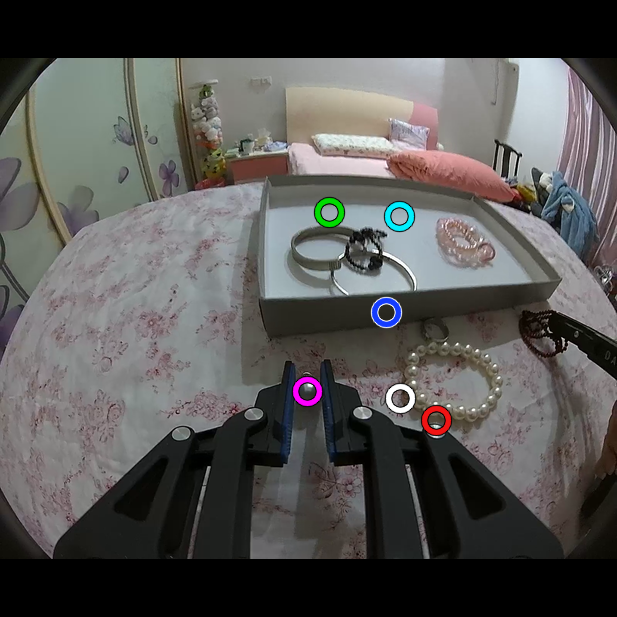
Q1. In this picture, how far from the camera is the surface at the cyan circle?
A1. Somewhere near 26.3cm.

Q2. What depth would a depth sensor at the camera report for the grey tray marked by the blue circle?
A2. I'd say 14.4cm.

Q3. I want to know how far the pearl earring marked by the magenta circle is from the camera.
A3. Estimated at 11.9cm.

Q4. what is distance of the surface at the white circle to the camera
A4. The surface at the white circle sits about 12.4cm away.

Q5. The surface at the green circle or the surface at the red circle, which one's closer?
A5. The surface at the red circle, it seems.

